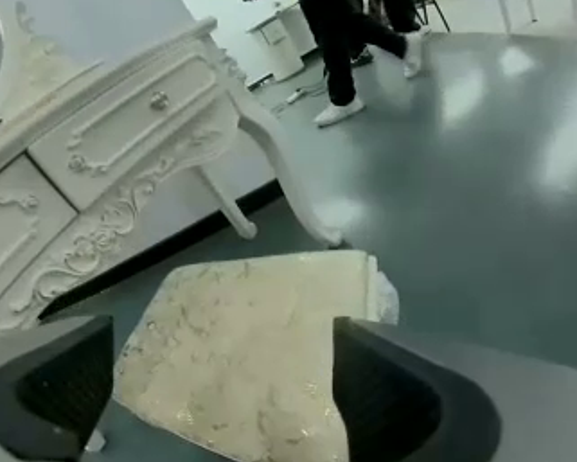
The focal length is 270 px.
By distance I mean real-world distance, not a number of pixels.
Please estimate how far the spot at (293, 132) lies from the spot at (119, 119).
57.9 in
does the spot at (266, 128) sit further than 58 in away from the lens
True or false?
false
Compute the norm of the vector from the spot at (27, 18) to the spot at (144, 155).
24.5 in
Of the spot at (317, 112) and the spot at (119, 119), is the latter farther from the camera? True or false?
false
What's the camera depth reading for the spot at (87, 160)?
11.7 in
